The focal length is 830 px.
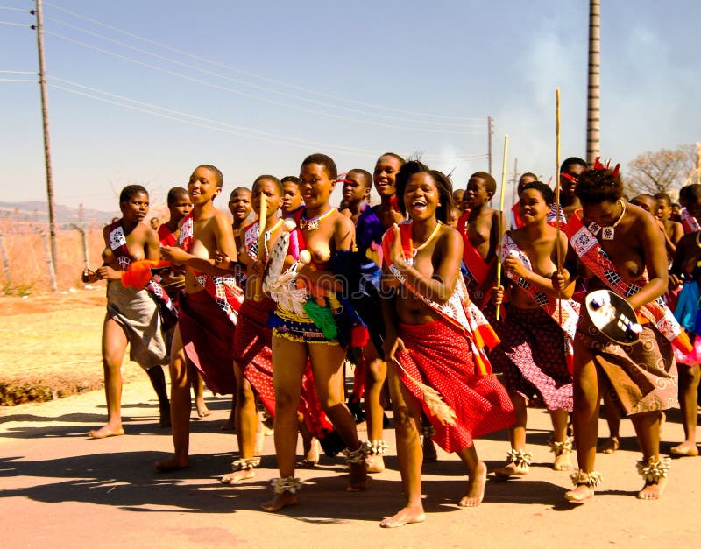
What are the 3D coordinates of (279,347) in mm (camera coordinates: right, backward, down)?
(-458, -5309, 466)

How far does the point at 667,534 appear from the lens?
4.61 meters

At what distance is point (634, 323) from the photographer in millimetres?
5031

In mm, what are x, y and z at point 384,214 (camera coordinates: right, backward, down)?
(281, -6891, -496)

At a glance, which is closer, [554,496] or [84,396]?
[554,496]

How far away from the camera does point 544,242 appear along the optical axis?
243 inches

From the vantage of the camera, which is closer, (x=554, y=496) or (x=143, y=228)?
(x=554, y=496)

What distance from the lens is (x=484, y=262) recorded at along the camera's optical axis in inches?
270

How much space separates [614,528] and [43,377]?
7543mm

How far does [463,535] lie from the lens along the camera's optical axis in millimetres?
4652

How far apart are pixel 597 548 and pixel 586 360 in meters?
1.21

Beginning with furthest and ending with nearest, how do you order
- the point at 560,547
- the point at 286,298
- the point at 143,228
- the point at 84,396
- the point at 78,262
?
1. the point at 78,262
2. the point at 84,396
3. the point at 143,228
4. the point at 286,298
5. the point at 560,547

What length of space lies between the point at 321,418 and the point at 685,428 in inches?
119

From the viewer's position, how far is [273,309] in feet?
18.6

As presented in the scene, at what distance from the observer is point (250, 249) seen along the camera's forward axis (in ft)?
20.3

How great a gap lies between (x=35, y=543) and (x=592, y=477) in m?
3.33

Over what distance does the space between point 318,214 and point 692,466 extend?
341 cm

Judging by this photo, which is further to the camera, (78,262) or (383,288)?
(78,262)

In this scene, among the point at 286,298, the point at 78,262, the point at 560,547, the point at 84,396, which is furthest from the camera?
the point at 78,262

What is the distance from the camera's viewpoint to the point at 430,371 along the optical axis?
498cm

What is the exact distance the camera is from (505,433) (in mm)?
7527

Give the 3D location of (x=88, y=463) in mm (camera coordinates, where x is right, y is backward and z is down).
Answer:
(-2101, -6633, 1515)

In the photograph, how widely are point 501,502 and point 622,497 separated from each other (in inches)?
31.1
